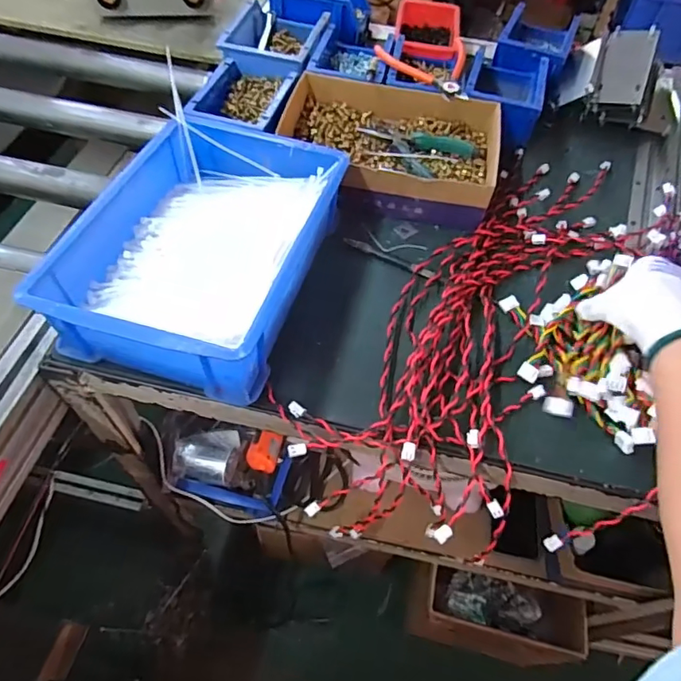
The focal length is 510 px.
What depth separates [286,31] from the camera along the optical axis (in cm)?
81.5

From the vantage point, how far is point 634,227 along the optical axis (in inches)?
24.34

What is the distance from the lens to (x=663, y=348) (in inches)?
14.79

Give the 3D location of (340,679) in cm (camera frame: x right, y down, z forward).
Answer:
(-0.1, 67.2, 100.9)

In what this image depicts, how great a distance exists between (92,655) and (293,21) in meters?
1.202

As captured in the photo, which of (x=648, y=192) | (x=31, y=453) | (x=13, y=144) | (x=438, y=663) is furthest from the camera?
(x=13, y=144)

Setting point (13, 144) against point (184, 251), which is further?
point (13, 144)

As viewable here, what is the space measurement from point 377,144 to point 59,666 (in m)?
1.038

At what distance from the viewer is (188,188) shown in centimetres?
60.2

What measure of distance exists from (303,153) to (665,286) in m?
0.377

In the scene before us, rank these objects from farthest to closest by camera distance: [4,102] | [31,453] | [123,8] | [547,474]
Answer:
[123,8], [4,102], [31,453], [547,474]

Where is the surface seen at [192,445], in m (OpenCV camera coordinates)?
(-0.215, 0.153, 0.747)

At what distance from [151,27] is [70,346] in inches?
28.59

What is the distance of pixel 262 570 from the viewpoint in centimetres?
108.4

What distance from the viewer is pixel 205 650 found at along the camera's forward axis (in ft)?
3.329

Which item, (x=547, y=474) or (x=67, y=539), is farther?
(x=67, y=539)

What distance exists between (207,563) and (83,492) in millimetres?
296

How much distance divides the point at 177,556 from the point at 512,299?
914 millimetres

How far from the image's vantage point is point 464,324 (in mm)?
507

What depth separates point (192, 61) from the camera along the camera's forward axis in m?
0.864

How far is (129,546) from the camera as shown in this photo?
111.7 centimetres

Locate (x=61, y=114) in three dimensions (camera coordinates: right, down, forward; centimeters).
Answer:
(-41.6, -33.6, 76.8)
